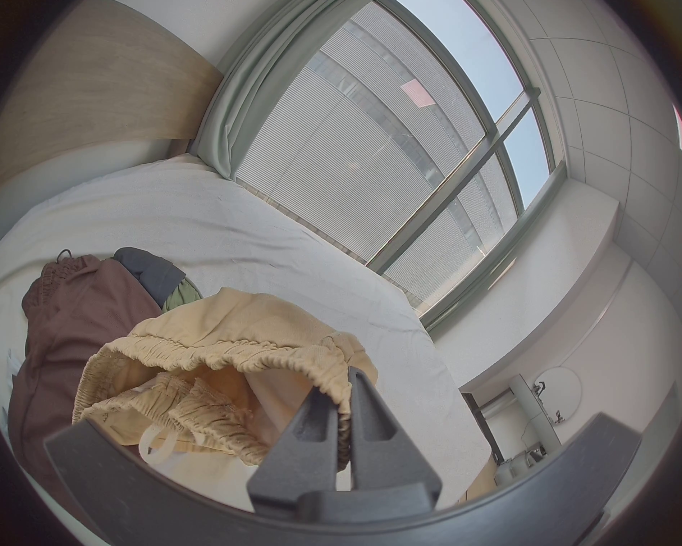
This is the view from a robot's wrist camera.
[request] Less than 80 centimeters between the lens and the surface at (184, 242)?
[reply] yes
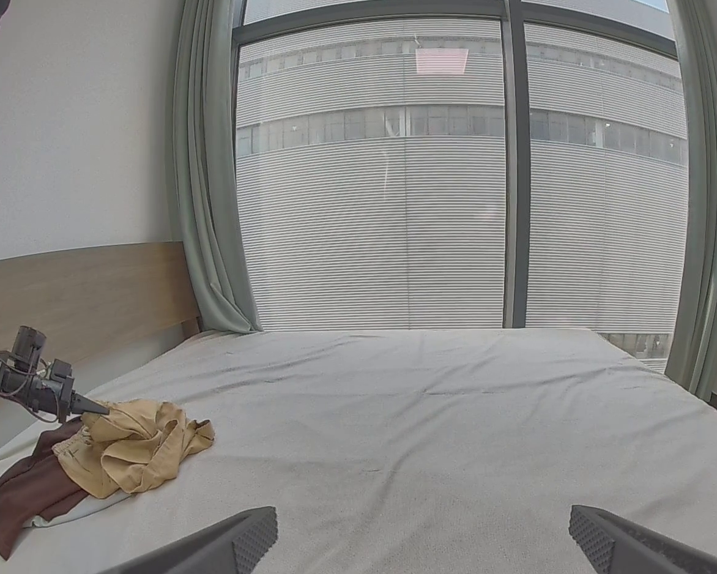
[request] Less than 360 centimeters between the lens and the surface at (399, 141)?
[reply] yes
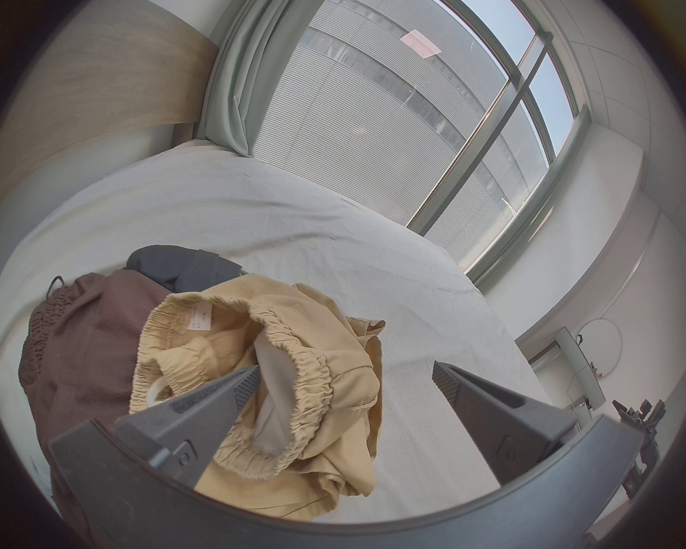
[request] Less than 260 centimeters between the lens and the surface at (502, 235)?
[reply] yes
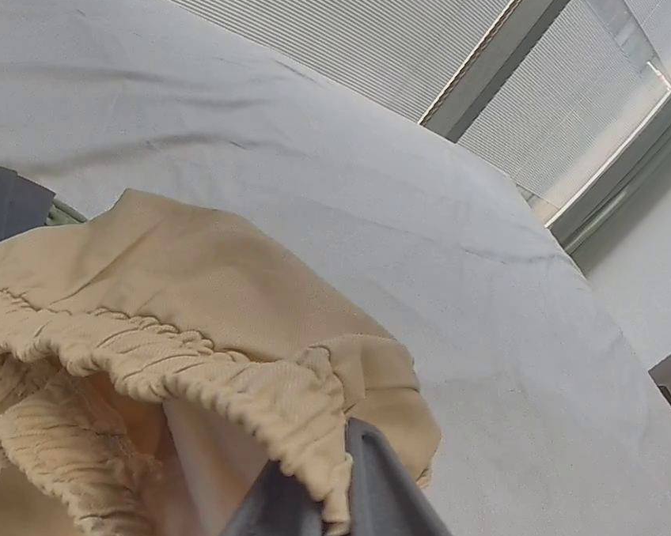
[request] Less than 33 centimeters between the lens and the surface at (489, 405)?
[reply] no
